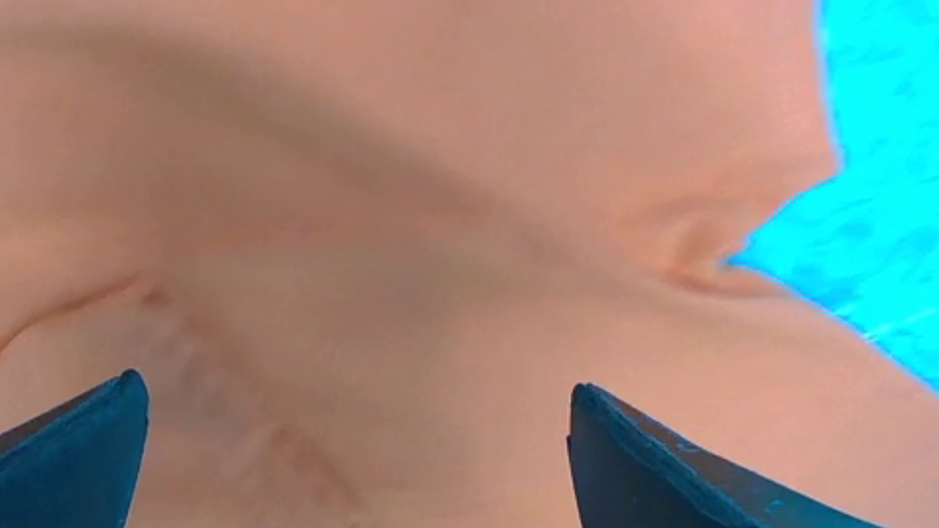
fingers to the orange cloth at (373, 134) forward along the tool axis (mm) ... 82
